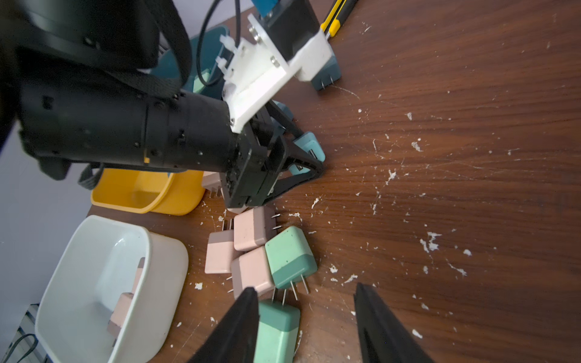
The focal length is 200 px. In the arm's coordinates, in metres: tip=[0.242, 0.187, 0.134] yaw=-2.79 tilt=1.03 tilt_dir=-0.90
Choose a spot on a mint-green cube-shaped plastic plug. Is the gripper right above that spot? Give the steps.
Mint-green cube-shaped plastic plug: at (289, 253)
Going straight down, the gripper lands at: (359, 299)
Gap right in the picture ~ -0.061 m
Gap up in the picture ~ 0.038 m
Picture right, in the arm's axes = (cos(yaw), sin(yaw)) = (cos(-2.79), sin(-2.79)) = (-0.939, -0.344)
Picture up, in the arm's axes = (-sin(yaw), cos(yaw)) = (0.344, -0.939)
Move = gap right * picture right + gap up * picture up = -0.061 * (-0.939, -0.344) + 0.038 * (0.344, -0.939) = (0.070, -0.015) m
Goal = tip + move = (0.242, 0.187) + (0.070, -0.015) = (0.312, 0.172) m
Length of the move = sqrt(0.070**2 + (-0.015)**2) = 0.072 m
Lined up (within 0.02 m)? 0.072 >= 0.02, so no
